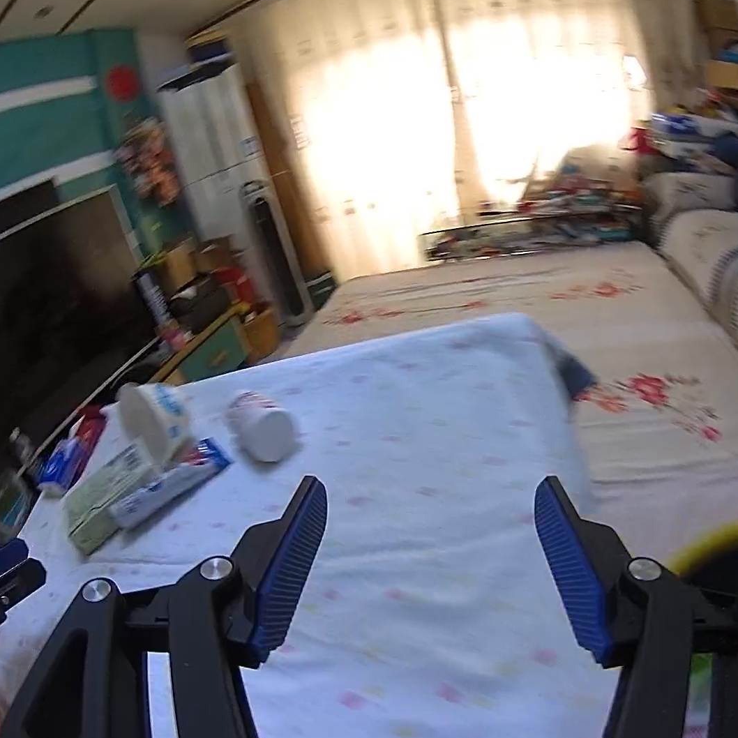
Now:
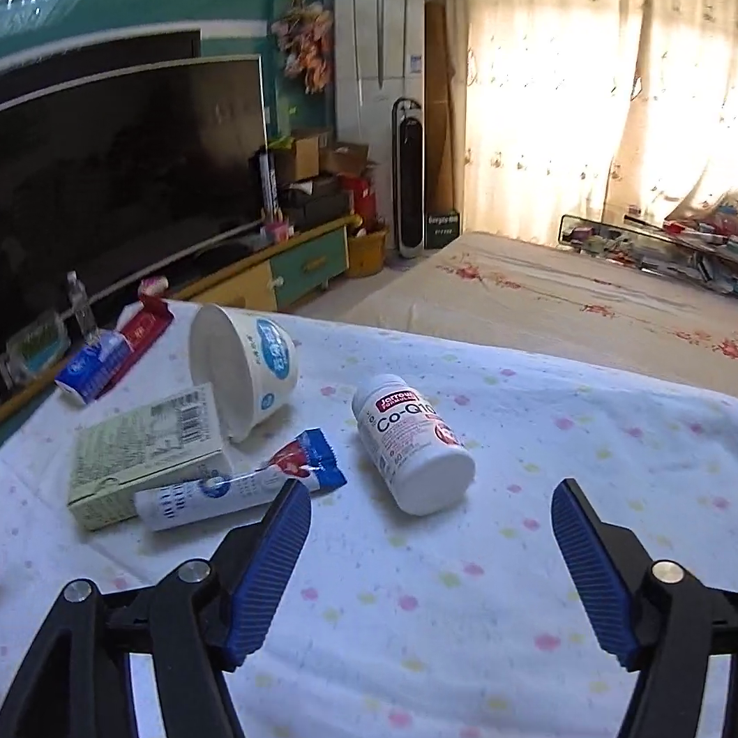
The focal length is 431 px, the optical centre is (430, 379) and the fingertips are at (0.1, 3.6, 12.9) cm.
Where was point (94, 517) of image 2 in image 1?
[88, 539]
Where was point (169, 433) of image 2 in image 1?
[121, 470]
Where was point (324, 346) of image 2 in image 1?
[213, 392]
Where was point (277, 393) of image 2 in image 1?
[178, 426]
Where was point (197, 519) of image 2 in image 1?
[149, 510]
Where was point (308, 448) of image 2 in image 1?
[204, 449]
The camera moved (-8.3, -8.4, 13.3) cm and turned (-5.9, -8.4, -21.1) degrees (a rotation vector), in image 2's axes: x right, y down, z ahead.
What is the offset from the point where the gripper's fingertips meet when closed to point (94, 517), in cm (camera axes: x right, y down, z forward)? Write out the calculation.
Same point in image 1: (88, 539)
Lens distortion: too large to triangulate
Depth ≈ 19.8 cm
Right of the camera ≈ -21.1 cm
Down from the camera ≈ 8.6 cm
From the fingertips = (right, down, depth) − fingertips = (-21.1, 8.6, 19.8) − (0.1, 3.6, 12.9) = (-21.2, 5.0, 6.9) cm
Between the fingers? no
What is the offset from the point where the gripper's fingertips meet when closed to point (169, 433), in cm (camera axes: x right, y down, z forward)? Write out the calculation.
Same point in image 1: (121, 470)
Lens distortion: too large to triangulate
Depth ≈ 23.4 cm
Right of the camera ≈ -16.4 cm
Down from the camera ≈ 3.4 cm
From the fingertips = (right, down, depth) − fingertips = (-16.4, 3.4, 23.4) − (0.1, 3.6, 12.9) = (-16.5, -0.2, 10.5) cm
Between the fingers? no
